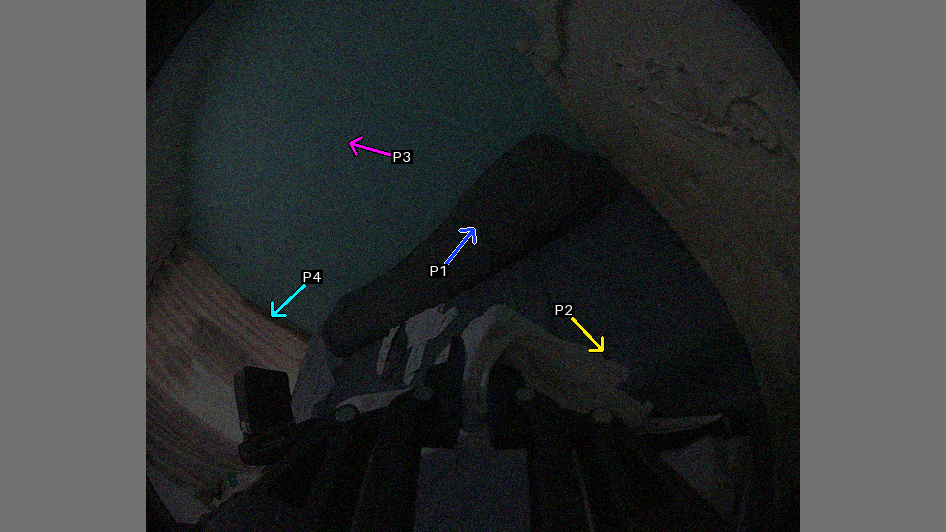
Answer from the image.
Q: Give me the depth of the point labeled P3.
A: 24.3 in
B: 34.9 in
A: B
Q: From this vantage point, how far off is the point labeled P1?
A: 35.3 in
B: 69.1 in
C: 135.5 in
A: A
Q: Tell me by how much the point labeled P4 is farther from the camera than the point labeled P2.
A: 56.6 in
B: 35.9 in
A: A
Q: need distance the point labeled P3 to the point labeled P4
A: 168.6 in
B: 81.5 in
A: B
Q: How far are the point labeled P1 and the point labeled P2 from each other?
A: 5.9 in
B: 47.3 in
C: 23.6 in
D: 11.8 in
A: C
